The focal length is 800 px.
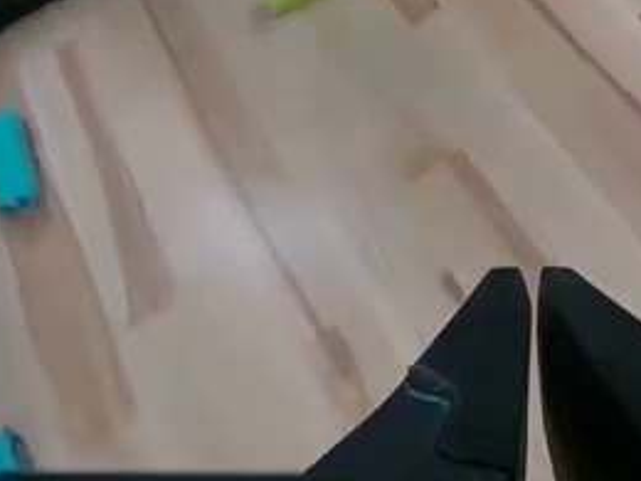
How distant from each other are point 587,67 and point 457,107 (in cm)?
7.9

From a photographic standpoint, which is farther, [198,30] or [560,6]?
[198,30]

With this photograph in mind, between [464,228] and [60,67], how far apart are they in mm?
324

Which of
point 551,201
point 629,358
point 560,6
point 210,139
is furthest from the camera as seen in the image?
point 210,139

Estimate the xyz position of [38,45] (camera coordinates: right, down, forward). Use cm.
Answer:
(-19.7, -14.1, 60.7)

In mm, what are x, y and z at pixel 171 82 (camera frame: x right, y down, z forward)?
(-95, -105, 547)

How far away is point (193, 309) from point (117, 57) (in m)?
0.208

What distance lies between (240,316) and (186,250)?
59 millimetres

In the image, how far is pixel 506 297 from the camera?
9.3 centimetres

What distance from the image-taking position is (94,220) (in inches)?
20.43

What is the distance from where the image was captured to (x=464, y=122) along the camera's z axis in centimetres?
45.4

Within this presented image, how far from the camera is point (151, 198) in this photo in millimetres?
511

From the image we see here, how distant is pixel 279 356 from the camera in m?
0.435

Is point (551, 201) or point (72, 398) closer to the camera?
point (551, 201)

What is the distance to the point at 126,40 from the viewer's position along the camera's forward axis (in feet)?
1.900

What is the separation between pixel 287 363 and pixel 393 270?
7.3 centimetres

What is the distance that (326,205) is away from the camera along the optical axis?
46.4 centimetres

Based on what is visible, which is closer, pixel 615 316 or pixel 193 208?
pixel 615 316

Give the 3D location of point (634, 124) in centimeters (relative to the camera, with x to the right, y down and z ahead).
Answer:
(17.2, -6.3, 41.5)

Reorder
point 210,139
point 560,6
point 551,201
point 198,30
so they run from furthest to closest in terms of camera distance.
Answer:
point 198,30
point 210,139
point 560,6
point 551,201

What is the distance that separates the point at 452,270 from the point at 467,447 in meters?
0.363

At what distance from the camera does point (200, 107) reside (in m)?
0.530

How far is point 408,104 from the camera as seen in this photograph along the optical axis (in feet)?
1.554
